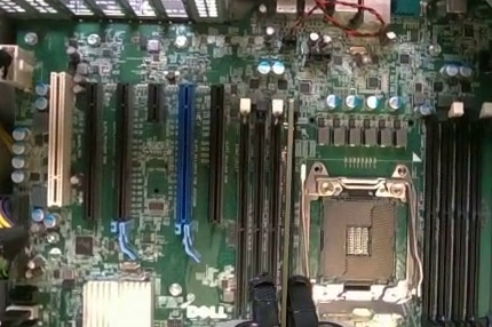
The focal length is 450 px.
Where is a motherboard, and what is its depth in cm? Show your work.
Pixel: (192, 161)
Opposite edges: (14, 183), (489, 165)
Size in the image = √((489 − 14)² + (183 − 165)²) = 475 px
True size ≈ 31.7 cm
Depth = focal length × true size ÷ size in the image = 450 × 31.7 ÷ 475 = 30.0 cm
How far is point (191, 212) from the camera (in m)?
0.300
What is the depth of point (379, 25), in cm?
27.9
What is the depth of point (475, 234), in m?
0.300
